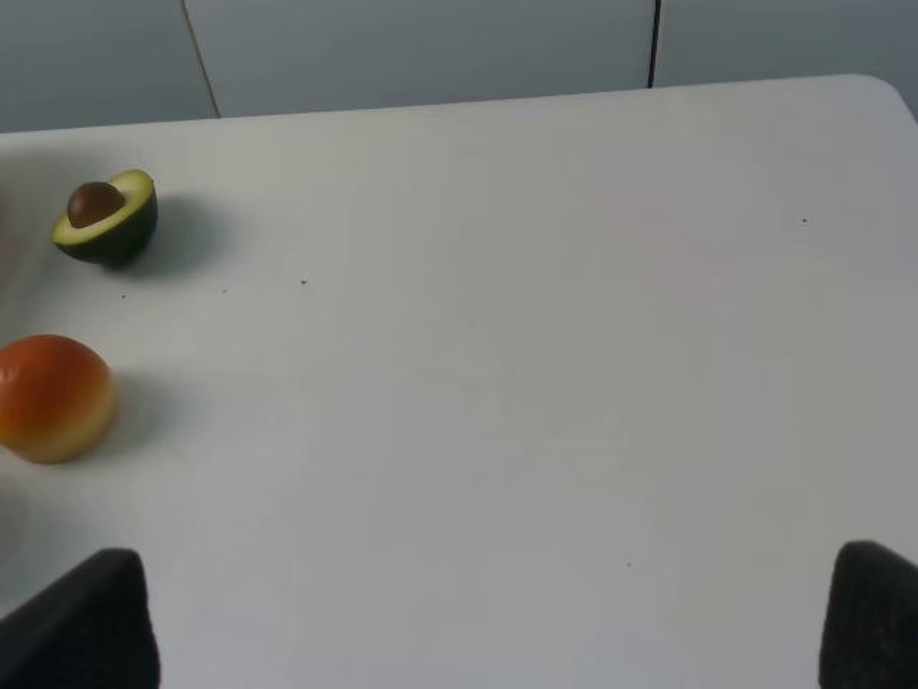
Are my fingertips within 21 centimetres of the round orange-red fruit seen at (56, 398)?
No.
